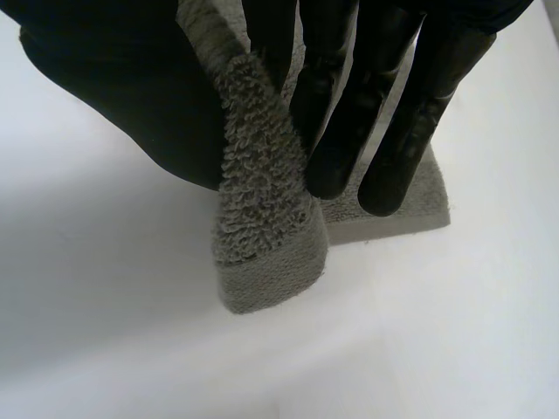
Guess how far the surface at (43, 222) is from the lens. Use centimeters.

roughly 19.5cm

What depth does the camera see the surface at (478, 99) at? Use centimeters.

roughly 41.7cm

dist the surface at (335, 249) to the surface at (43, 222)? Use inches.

roughly 7.8in

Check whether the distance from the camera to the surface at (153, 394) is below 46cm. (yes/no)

yes

